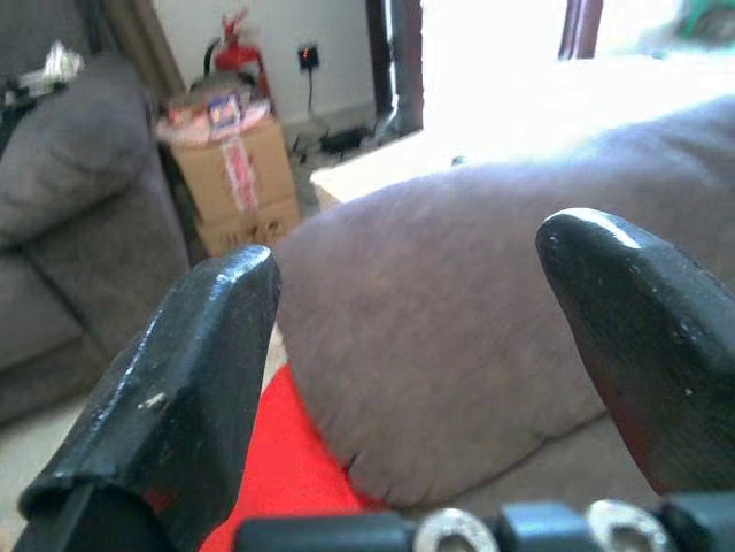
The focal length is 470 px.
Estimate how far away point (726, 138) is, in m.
0.481
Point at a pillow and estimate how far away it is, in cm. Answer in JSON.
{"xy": [440, 370], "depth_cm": 33.6}
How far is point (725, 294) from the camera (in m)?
0.064
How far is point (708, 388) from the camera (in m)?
0.058
